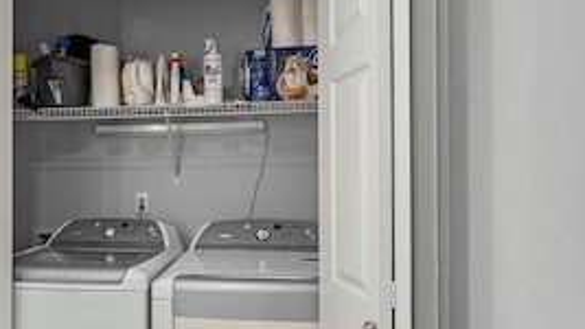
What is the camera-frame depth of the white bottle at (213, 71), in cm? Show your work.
Edges: (213, 38), (212, 105)
Actual size across the view ≈ 27.0 cm
Size in pixels = √((213 − 212)² + (105 − 38)²) = 67 px
Focal length ≈ 620 px
Depth = focal length × actual size ÷ size in pixels = 620 × 27.0 ÷ 67 = 249.9 cm
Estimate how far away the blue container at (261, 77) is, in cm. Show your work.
Edges: (256, 48), (260, 101)
Actual size across the view ≈ 21.2 cm
Size in pixels = √((260 − 256)² + (101 − 48)²) = 53 px
Depth = focal length × actual size ÷ size in pixels = 620 × 21.2 ÷ 53 = 248.0 cm
